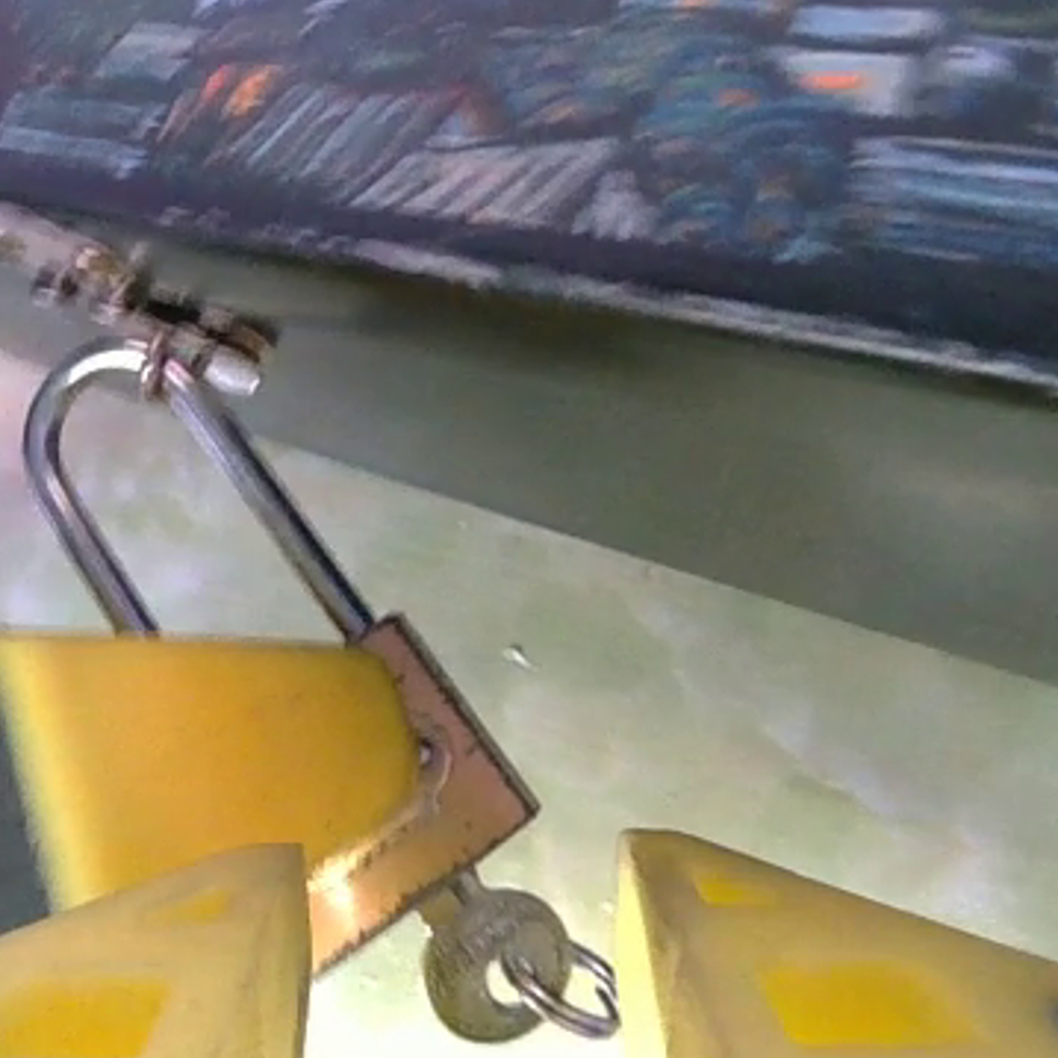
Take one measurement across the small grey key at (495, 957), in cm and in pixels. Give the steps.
True size ≈ 1.5 cm
Opposite edges: (425, 957), (570, 957)
Size in pixels = 570 - 425 = 145 px
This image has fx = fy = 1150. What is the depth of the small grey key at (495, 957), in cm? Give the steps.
Depth = focal length · true size / size in pixels = 1150 · 1.5 / 145 = 11.9 cm
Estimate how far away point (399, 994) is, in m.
0.19
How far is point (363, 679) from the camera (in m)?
0.12
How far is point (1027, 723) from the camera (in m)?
0.15
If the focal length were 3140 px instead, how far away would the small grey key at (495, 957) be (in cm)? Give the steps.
Depth = focal length · true size / size in pixels = 3140 · 1.5 / 145 = 32.5 cm
